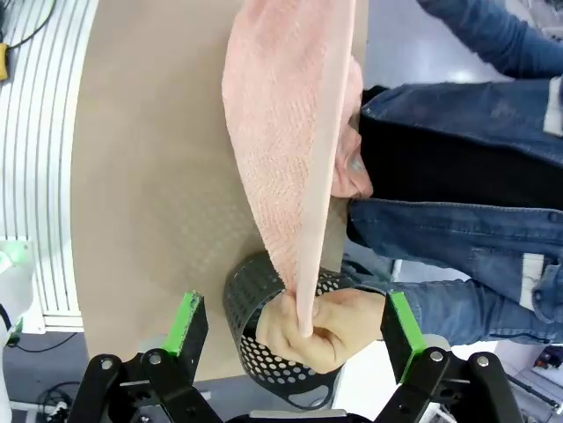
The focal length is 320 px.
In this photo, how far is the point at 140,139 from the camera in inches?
20.47

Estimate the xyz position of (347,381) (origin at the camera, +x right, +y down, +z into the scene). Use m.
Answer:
(0.207, 0.520, 0.907)

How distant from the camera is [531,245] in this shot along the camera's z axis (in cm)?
37.6

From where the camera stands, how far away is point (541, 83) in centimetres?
34.6

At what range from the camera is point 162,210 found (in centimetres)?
56.4

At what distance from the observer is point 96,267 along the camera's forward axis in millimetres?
527

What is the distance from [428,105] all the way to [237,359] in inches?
27.07

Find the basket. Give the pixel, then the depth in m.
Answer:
(251, 291), 0.508 m

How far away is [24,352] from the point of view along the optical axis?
1.222 metres

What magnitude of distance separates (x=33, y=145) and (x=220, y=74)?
1.463 feet

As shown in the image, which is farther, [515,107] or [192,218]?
[192,218]

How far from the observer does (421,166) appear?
1.759 feet

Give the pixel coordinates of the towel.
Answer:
(281, 132)

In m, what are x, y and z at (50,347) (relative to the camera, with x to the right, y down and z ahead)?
(-1.249, 0.699, 1.279)

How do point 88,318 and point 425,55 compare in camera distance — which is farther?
point 425,55

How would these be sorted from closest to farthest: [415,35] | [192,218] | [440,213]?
1. [440,213]
2. [192,218]
3. [415,35]

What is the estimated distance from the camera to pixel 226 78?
514mm

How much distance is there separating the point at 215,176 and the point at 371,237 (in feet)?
1.158

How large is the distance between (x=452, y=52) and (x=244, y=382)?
284.3 cm
